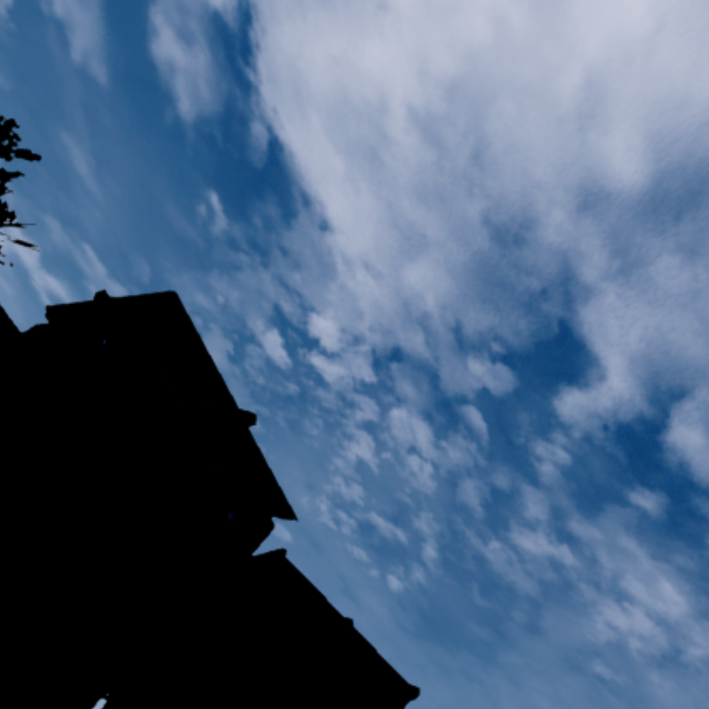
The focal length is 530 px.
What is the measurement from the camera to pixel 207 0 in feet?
274

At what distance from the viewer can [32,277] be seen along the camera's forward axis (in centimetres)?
7688

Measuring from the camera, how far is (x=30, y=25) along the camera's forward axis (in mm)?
72921

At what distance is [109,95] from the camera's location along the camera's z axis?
263 feet

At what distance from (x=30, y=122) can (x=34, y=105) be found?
7.47 ft

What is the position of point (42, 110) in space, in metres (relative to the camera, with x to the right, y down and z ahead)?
(-44.63, -34.03, 75.69)

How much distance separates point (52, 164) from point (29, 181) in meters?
4.22

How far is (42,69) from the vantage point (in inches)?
2940

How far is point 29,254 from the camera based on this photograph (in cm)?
7653

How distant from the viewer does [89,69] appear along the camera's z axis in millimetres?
77965

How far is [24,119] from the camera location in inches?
2933

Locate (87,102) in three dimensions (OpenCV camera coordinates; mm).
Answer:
(-39452, -36250, 78767)

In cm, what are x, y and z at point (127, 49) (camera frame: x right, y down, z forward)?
(-3364, -4394, 8009)

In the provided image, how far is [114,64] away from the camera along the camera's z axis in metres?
79.7
